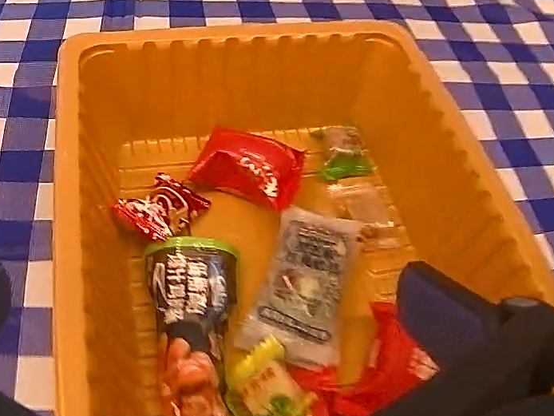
**Which way along the image's horizontal axis does the orange basket at x=139, y=97 need to go to meet the red snack packet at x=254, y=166? Reply with left or right.**
Right.

**Considering the gripper fingers open to 5 centimeters, is the red snack packet too wide to fit between them? Answer yes or no.**
No.

**Should the red snack packet go down or up in the frame in order to reach the orange basket at x=139, y=97?**
Up.

